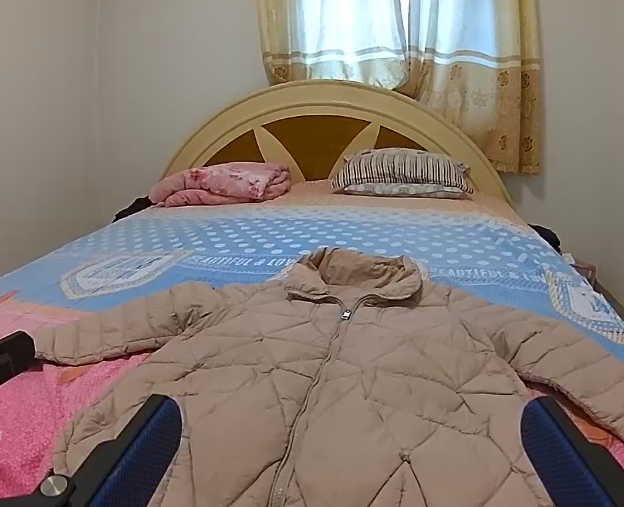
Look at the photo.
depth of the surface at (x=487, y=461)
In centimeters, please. 30.0 cm
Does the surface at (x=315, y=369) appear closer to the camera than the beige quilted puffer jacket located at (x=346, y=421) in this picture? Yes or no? no
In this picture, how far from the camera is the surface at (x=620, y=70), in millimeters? 1448 mm
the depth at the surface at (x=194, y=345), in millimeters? 541 mm
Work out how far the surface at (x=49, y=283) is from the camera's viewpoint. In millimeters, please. 897 mm
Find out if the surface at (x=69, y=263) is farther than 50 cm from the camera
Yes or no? yes
